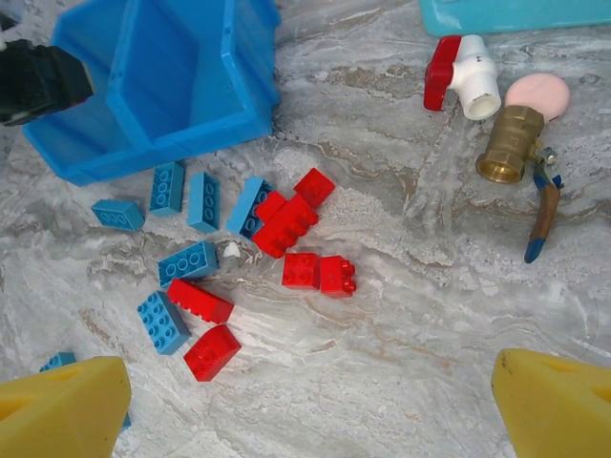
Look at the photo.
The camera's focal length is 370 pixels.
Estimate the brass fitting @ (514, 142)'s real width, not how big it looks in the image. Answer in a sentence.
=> The span of the brass fitting @ (514, 142) from edge to edge is 4 cm.
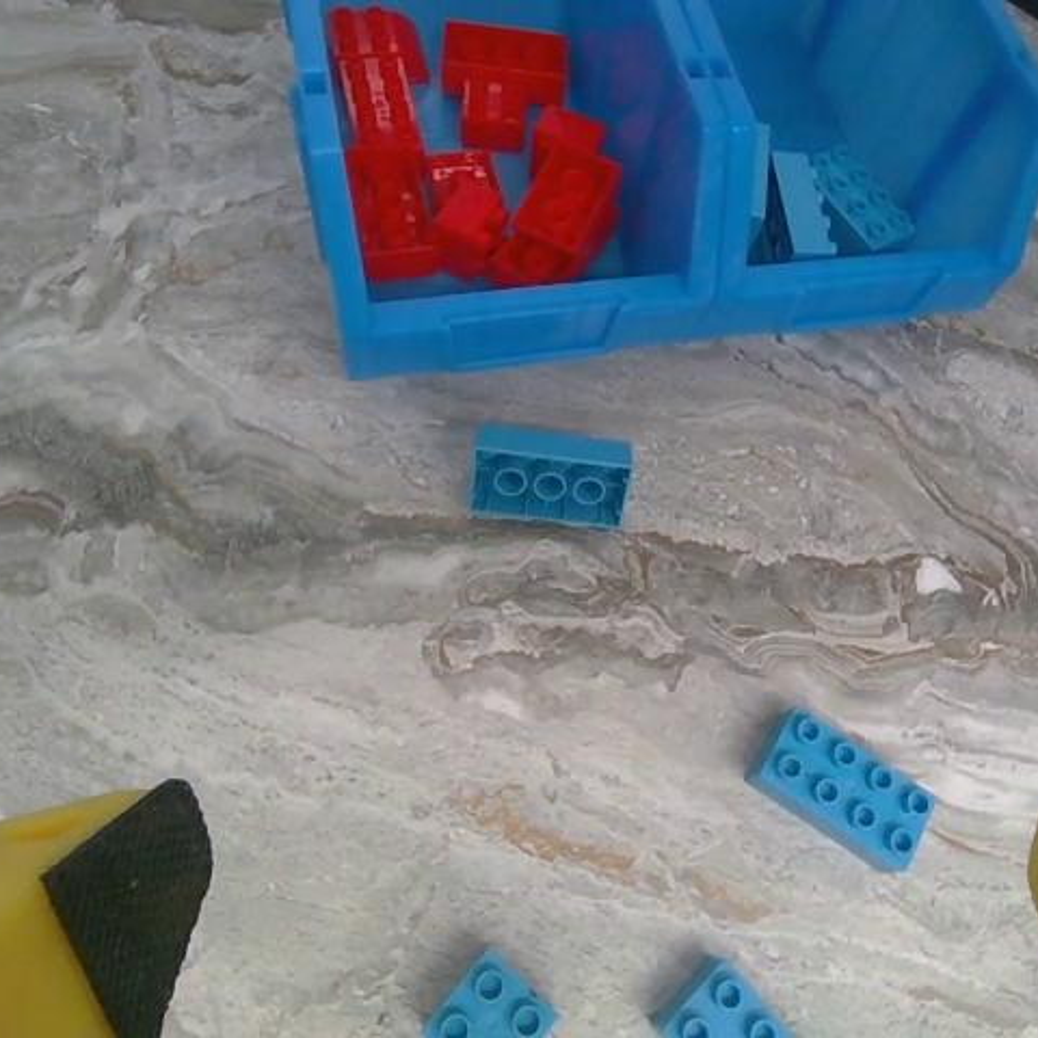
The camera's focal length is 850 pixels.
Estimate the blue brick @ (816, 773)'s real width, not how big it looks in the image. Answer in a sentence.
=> The span of the blue brick @ (816, 773) from edge to edge is 3 cm.
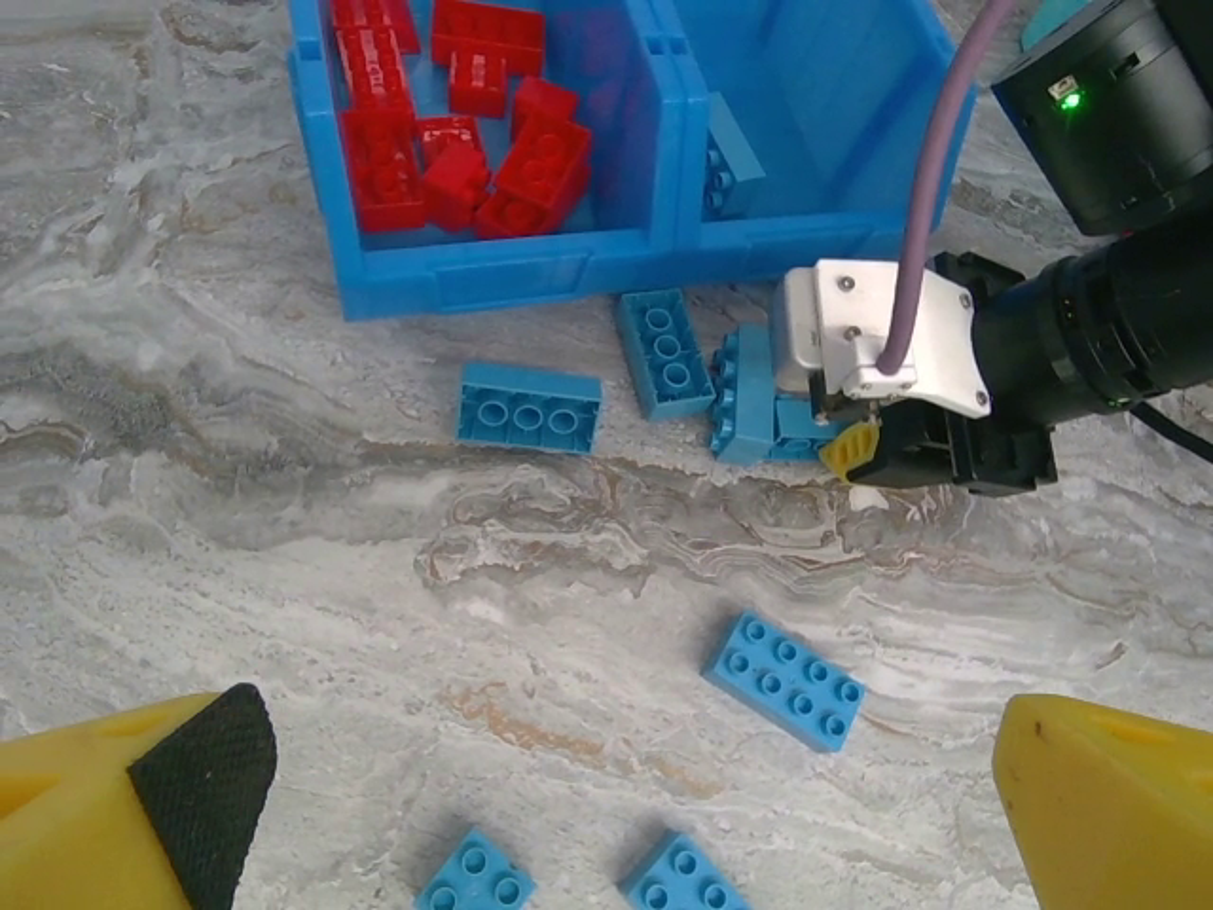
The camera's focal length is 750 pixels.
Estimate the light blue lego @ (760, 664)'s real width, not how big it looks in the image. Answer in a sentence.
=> The span of the light blue lego @ (760, 664) from edge to edge is 4 cm.
